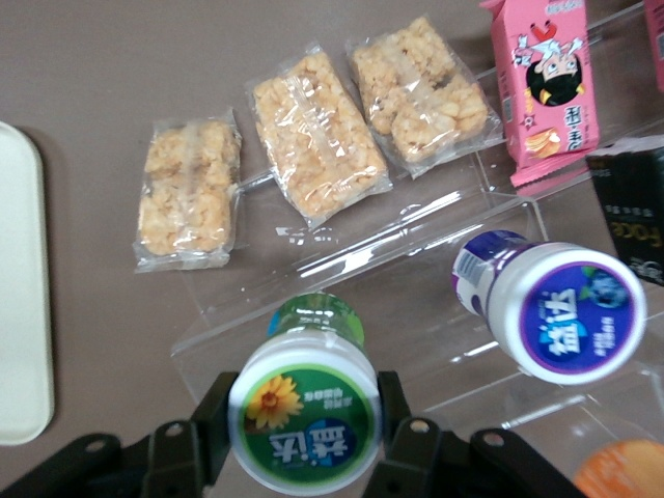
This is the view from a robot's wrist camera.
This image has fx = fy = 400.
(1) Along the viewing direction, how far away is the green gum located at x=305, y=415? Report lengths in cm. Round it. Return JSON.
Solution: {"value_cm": 13}
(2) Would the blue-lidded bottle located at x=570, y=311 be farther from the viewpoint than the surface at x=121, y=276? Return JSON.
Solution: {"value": false}
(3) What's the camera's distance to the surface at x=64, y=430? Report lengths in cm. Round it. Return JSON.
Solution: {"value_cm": 35}
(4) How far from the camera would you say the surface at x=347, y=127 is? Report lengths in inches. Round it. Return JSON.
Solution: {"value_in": 10}
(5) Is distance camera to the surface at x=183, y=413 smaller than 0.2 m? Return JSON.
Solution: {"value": false}
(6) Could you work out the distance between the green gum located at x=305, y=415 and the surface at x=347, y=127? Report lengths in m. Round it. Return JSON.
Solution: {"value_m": 0.19}
